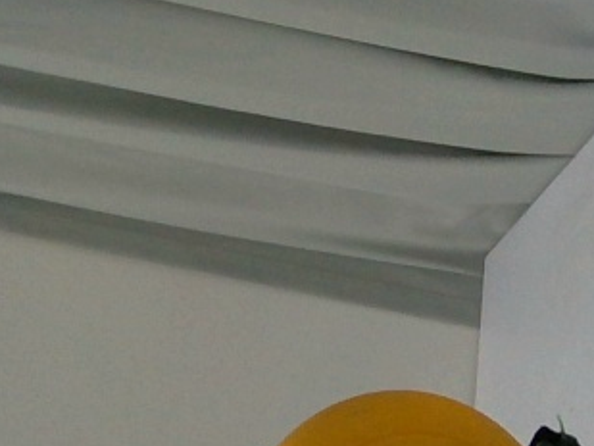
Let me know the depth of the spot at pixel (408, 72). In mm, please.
Along the camera's viewing axis, the spot at pixel (408, 72) is 635 mm out.
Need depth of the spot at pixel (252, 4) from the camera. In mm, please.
The camera sees the spot at pixel (252, 4) at a depth of 579 mm.
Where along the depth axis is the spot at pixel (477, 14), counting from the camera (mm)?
In this image, the depth of the spot at pixel (477, 14) is roughly 574 mm.
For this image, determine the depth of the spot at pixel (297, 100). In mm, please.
From the lens, the spot at pixel (297, 100) is about 675 mm away.
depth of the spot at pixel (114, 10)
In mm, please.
From the lens, the spot at pixel (114, 10) is about 598 mm away.
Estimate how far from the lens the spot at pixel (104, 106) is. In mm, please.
The z-distance from the camera to the spot at pixel (104, 106) is 719 mm.
